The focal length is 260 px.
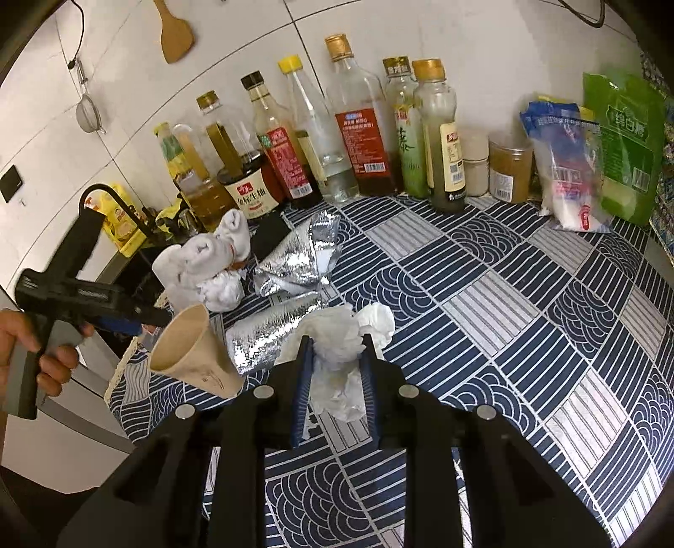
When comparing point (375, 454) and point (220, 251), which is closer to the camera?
point (375, 454)

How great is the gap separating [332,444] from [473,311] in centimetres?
17.3

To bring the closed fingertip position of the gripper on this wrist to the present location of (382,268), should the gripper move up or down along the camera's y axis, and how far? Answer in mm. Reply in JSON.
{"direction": "up", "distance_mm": 49}

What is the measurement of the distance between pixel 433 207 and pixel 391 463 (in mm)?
308

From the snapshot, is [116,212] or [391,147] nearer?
[391,147]

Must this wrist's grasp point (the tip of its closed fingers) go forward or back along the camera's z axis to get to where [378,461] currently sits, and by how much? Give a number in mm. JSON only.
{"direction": "forward", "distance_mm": 31}

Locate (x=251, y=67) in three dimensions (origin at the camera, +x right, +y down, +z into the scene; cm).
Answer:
(-13.9, -35.8, 31.1)

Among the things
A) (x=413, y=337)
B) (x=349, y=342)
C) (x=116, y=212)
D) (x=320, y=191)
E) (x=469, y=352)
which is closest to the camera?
(x=349, y=342)

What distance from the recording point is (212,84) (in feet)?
1.143

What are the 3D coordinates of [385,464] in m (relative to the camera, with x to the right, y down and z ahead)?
(0.039, 0.140, 0.157)

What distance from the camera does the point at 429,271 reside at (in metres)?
0.266

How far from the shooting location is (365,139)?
32.3 cm

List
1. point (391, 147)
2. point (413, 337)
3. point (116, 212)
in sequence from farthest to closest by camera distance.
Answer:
1. point (116, 212)
2. point (391, 147)
3. point (413, 337)

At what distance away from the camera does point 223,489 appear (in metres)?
0.039

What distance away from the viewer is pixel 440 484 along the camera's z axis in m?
0.040

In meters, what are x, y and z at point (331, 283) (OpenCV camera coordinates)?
(-0.002, 0.005, 0.300)

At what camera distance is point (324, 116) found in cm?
31.5

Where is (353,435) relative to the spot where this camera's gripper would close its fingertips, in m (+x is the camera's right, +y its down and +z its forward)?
(0.015, 0.089, 0.051)

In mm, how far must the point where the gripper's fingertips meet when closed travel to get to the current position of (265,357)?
108

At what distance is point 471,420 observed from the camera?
0.198 ft

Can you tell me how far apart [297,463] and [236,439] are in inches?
6.53

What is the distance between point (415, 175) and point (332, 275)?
0.605 feet

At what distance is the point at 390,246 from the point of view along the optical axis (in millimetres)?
311

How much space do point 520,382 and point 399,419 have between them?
168 millimetres

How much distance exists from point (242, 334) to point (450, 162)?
290 mm

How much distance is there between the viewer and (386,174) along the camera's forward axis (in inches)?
13.99
